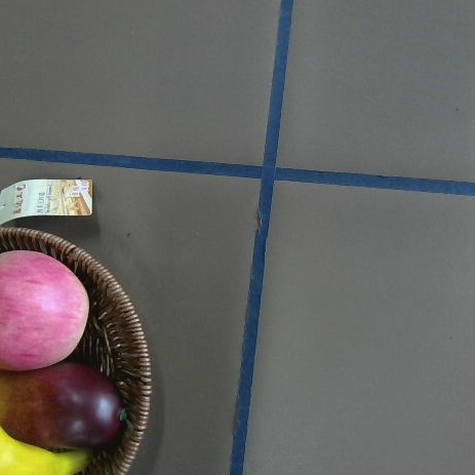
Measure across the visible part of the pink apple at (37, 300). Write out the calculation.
Physical size ≈ 8.0 cm
Endpoints: (34, 369), (40, 253)
Apparent size = √((40 − 34)² + (369 − 253)²) = 116 px
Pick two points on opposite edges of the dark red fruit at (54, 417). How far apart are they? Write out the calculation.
Physical size ≈ 5.5 cm
Endpoints: (54, 364), (54, 446)
Apparent size = 446 − 364 = 82 px
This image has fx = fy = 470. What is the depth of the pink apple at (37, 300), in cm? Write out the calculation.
Depth = focal length × physical size / apparent size = 470 × 8.0 / 116 = 32.4 cm
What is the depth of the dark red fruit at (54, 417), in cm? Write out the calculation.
Depth = focal length × physical size / apparent size = 470 × 5.5 / 82 = 31.5 cm
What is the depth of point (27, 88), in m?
0.41
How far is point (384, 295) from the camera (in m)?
0.37
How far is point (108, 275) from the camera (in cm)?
34.7
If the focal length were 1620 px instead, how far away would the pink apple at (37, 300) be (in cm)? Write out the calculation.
Depth = focal length × physical size / apparent size = 1620 × 8.0 / 116 = 111.7 cm
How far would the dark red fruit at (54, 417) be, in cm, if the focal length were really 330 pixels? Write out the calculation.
Depth = focal length × physical size / apparent size = 330 × 5.5 / 82 = 22.1 cm
